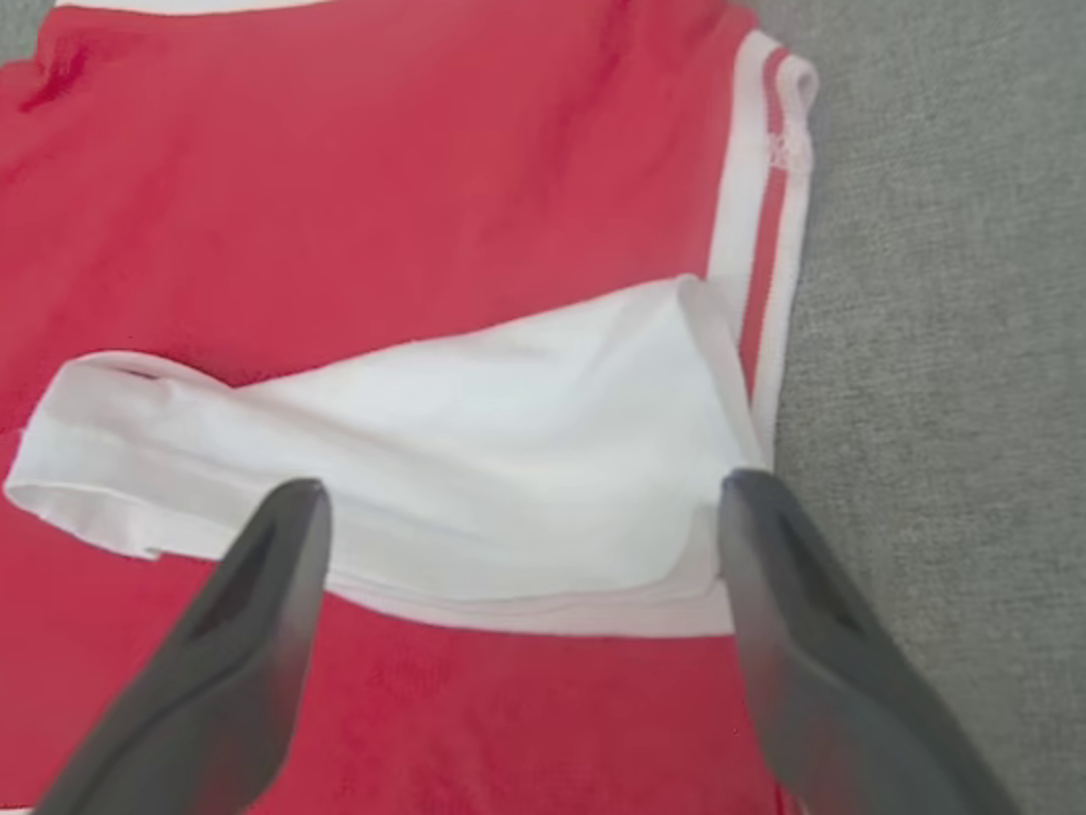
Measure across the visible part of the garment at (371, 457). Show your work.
True span ≈ 13.0 cm
Endpoints: (16, 457), (760, 457)
Apparent span = 760 - 16 = 744 px
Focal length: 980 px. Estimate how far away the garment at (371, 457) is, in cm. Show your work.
Distance = focal length · true span / apparent span = 980 · 13.0 / 744 = 17.1 cm
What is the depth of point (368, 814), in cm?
17.4
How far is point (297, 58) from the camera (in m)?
0.22
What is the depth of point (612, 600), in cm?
16.2
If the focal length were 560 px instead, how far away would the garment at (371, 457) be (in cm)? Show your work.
Distance = focal length · true span / apparent span = 560 · 13.0 / 744 = 9.8 cm
